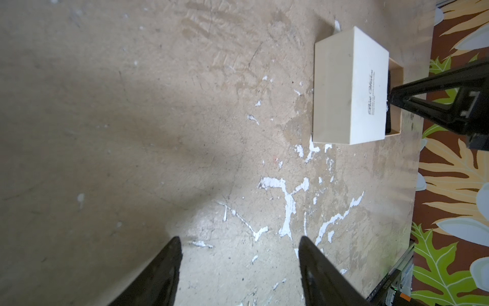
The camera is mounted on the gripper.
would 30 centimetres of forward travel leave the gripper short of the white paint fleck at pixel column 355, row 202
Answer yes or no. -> no
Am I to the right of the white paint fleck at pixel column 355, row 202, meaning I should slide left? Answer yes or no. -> no
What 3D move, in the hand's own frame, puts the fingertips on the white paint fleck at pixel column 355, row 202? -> right by 16.9 centimetres, then down by 9.2 centimetres, then forward by 13.3 centimetres
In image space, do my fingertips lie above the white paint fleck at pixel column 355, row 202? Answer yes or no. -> no
